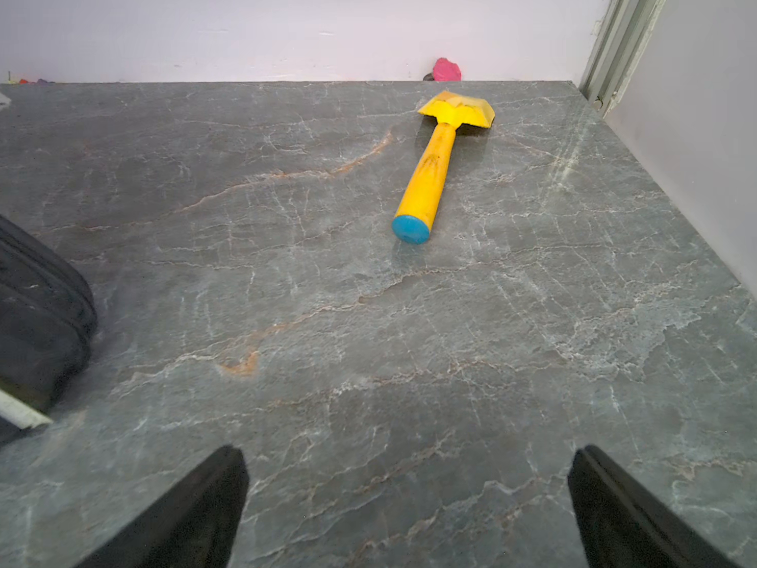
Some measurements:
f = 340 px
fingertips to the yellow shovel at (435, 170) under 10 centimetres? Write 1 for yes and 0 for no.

0

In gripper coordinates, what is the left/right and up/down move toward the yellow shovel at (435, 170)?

right: 2.0 centimetres; up: 4.0 centimetres

